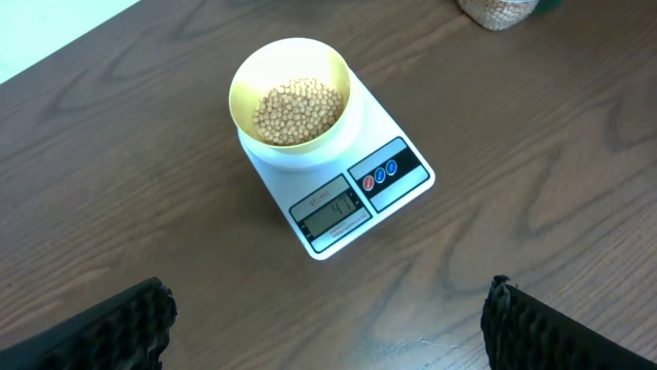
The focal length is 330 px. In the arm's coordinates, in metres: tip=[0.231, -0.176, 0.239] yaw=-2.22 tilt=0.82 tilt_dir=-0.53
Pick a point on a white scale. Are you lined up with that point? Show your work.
White scale: at (339, 186)
Spot straight below the gripper: (359, 308)
Error right in the image ≈ -0.018 m
Error up in the image ≈ 0.118 m
Image right, in the arm's axes = (cos(yaw), sin(yaw)) = (cos(-2.22), sin(-2.22)) = (-0.605, -0.797)
Image up, in the arm's axes = (-sin(yaw), cos(yaw)) = (0.797, -0.605)
Move = error right × image right + error up × image up = -0.018 × (-0.605, -0.797) + 0.118 × (0.797, -0.605) = (0.105, -0.057) m
New position = tip + move = (0.231, -0.176) + (0.105, -0.057) = (0.336, -0.233) m
Length of the move = √(0.105² + (-0.057)²) = 0.119 m
Lined up (within 0.02 m)? 0.119 ≥ 0.02, so no
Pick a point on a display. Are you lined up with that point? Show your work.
Display: at (341, 207)
Spot straight below the gripper: (359, 308)
Error right in the image ≈ -0.016 m
Error up in the image ≈ 0.097 m
Image right, in the arm's axes = (cos(yaw), sin(yaw)) = (cos(-2.22), sin(-2.22)) = (-0.605, -0.797)
Image up, in the arm's axes = (-sin(yaw), cos(yaw)) = (0.797, -0.605)
Move = error right × image right + error up × image up = -0.016 × (-0.605, -0.797) + 0.097 × (0.797, -0.605) = (0.087, -0.046) m
New position = tip + move = (0.231, -0.176) + (0.087, -0.046) = (0.318, -0.222) m
Length of the move = √(0.087² + (-0.046)²) = 0.098 m
Lined up (within 0.02 m)? 0.098 ≥ 0.02, so no
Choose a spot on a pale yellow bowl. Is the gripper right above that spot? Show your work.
Pale yellow bowl: at (295, 58)
Spot straight below the gripper: (359, 308)
Error right in the image ≈ -0.059 m
Error up in the image ≈ 0.241 m
Image right, in the arm's axes = (cos(yaw), sin(yaw)) = (cos(-2.22), sin(-2.22)) = (-0.605, -0.797)
Image up, in the arm's axes = (-sin(yaw), cos(yaw)) = (0.797, -0.605)
Move = error right × image right + error up × image up = -0.059 × (-0.605, -0.797) + 0.241 × (0.797, -0.605) = (0.228, -0.099) m
New position = tip + move = (0.231, -0.176) + (0.228, -0.099) = (0.459, -0.275) m
Length of the move = √(0.228² + (-0.099)²) = 0.249 m
Lined up (within 0.02 m)? 0.249 ≥ 0.02, so no
